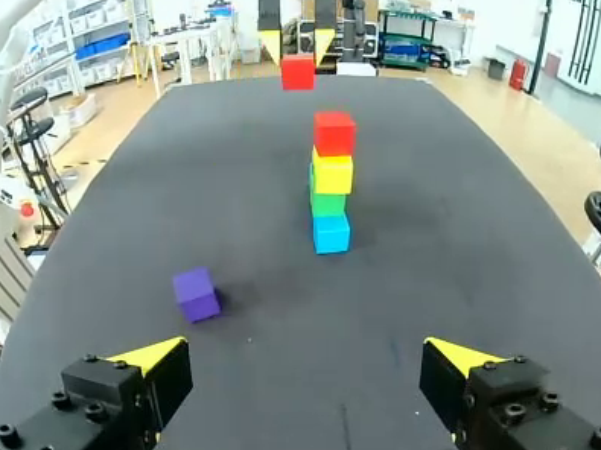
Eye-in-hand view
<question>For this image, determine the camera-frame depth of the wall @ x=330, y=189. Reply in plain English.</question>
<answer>27.5 centimeters from the camera.</answer>
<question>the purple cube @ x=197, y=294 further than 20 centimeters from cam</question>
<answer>yes</answer>
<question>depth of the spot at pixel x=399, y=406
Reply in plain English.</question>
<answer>Close to 19.4 centimeters.</answer>
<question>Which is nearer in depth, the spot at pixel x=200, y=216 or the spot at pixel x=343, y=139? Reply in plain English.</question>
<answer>The spot at pixel x=343, y=139 is closer to the camera.</answer>
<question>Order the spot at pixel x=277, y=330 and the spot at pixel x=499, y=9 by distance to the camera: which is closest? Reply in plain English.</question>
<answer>The spot at pixel x=277, y=330 is the nearer one.</answer>
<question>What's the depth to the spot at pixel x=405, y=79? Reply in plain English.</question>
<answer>Somewhere near 74.8 centimeters.</answer>
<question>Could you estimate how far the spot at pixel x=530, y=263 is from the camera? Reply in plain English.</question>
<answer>It's 28.5 centimeters away.</answer>
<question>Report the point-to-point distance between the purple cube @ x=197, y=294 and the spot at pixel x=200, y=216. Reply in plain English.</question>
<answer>approx 13.7 centimeters</answer>
